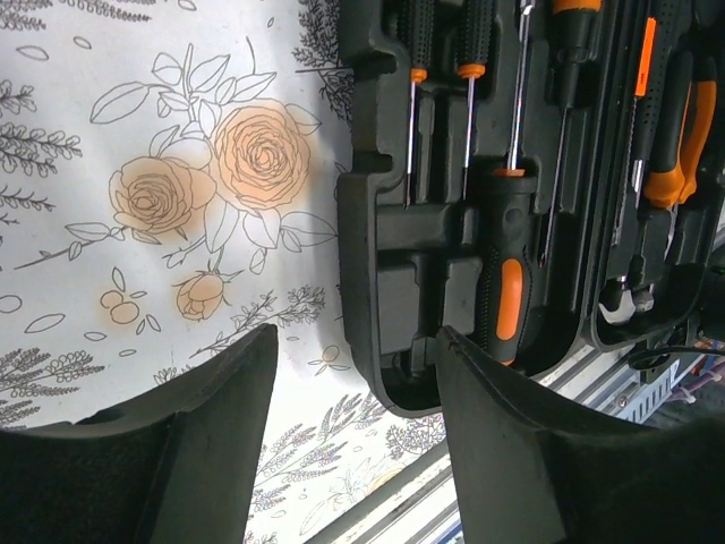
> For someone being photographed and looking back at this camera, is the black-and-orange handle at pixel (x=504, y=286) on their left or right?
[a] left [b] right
[a]
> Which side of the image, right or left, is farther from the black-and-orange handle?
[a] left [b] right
[a]
